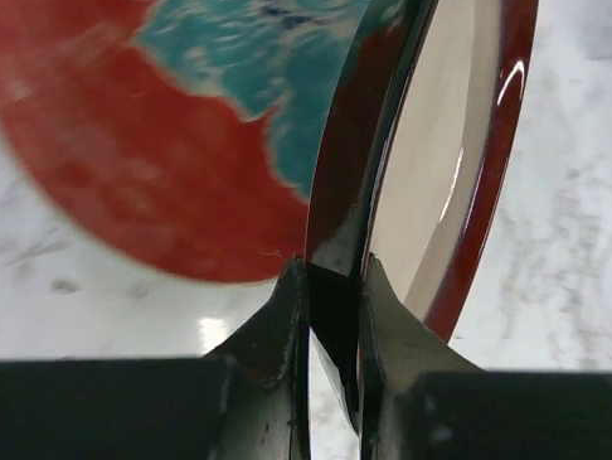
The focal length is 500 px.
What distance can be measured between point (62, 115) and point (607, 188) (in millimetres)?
453

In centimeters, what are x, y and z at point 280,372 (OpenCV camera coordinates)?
(-0.3, 2.0, 7.1)

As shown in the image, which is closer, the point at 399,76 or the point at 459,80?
the point at 399,76

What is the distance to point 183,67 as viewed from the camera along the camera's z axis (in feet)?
0.776

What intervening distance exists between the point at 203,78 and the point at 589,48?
369 millimetres

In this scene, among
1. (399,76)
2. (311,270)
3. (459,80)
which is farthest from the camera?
(459,80)

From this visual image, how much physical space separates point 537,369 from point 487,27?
0.639ft

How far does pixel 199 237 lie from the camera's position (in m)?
0.241

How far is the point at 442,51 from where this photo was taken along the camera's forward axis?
17.8cm

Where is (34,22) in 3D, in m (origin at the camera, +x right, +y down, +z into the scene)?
(-0.107, -0.082, 0.199)

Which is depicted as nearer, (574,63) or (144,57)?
(144,57)

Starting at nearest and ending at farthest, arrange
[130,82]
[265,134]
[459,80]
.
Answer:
[459,80] → [130,82] → [265,134]

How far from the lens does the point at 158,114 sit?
231 mm

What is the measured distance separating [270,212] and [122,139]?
0.079 m

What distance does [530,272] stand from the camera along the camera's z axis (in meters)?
0.393

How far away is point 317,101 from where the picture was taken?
27.2cm

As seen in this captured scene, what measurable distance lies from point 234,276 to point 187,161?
0.204 feet

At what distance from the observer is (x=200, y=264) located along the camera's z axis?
246mm

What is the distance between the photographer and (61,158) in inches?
8.05

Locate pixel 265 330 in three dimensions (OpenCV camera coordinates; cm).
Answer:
(-0.7, 1.9, 9.3)

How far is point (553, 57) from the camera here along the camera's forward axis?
0.395 meters

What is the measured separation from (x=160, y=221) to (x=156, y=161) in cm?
2.7

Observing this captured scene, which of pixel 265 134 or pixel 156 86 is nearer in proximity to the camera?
pixel 156 86
